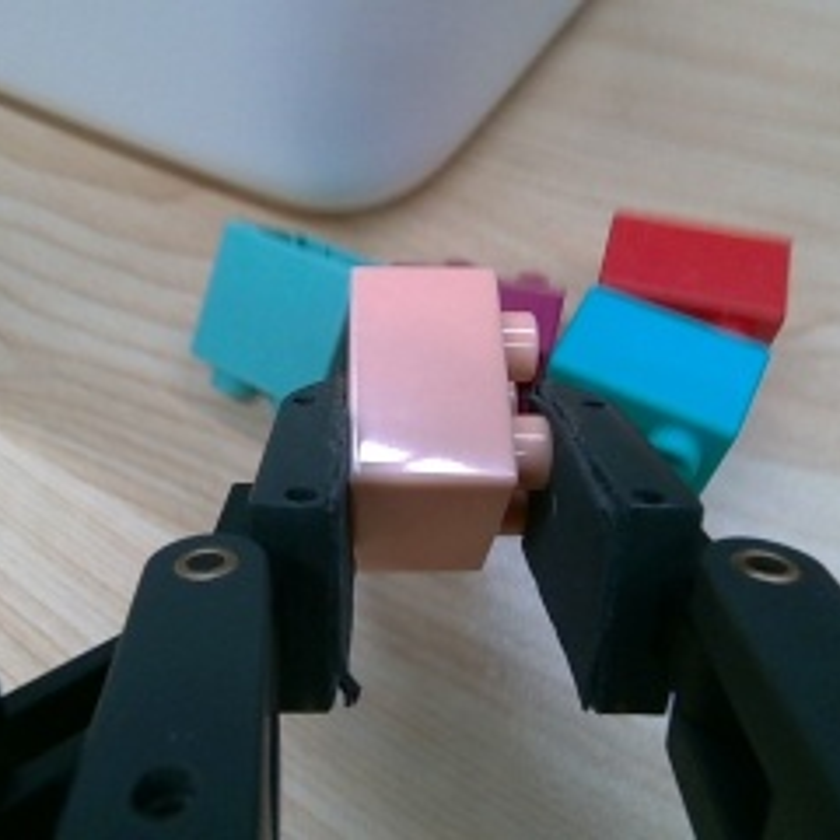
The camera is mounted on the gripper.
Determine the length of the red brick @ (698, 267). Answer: I make the red brick @ (698, 267) about 31 mm.
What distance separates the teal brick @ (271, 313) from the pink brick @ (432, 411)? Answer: 66 mm or so.
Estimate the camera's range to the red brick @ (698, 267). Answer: Roughly 134 mm from the viewpoint.
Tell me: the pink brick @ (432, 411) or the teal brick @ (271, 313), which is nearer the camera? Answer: The pink brick sits closer.
